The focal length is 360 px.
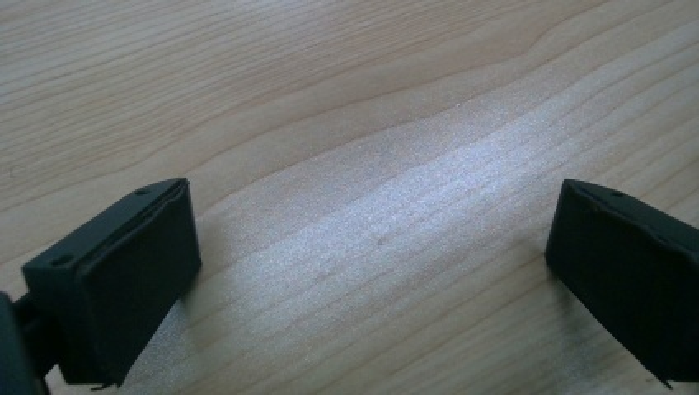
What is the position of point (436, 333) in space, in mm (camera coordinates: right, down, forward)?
(22, 34, 90)

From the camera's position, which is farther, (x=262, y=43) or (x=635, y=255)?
(x=262, y=43)

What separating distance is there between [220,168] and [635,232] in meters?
0.101

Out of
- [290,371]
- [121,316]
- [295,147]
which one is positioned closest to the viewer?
[121,316]

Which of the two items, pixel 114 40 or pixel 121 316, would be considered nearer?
pixel 121 316

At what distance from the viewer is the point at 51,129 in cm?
11.2

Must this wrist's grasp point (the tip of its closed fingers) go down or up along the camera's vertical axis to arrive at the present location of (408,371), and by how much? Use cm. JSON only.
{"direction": "down", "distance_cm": 4.0}

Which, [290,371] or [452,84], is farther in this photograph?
[452,84]

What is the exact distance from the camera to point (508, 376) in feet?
0.283

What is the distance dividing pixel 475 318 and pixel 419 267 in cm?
1.9

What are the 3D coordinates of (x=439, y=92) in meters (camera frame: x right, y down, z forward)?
(0.030, -0.035, 0.119)

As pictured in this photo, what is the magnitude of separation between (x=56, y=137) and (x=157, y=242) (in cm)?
7.2

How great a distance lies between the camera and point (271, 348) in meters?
0.088

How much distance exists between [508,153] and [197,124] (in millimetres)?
98

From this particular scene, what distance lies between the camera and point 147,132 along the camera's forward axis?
112 mm

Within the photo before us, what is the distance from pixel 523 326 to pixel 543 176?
0.148 feet

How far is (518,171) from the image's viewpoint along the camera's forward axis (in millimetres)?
108

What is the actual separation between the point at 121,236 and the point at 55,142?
7.3 cm

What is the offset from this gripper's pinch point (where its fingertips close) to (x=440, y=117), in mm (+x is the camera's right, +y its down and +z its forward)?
(20, -28, 4)

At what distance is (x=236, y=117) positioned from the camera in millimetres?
114

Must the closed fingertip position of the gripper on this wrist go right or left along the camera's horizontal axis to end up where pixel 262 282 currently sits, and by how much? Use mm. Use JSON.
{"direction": "left", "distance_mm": 33}

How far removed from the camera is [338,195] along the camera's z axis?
10.4cm

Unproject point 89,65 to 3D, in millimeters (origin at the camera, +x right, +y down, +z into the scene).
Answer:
(-89, -46, 122)

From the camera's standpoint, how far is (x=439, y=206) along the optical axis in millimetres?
103

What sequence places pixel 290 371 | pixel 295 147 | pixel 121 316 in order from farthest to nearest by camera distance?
pixel 295 147 → pixel 290 371 → pixel 121 316

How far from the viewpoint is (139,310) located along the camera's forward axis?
0.067 meters

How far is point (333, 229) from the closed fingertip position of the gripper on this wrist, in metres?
0.020
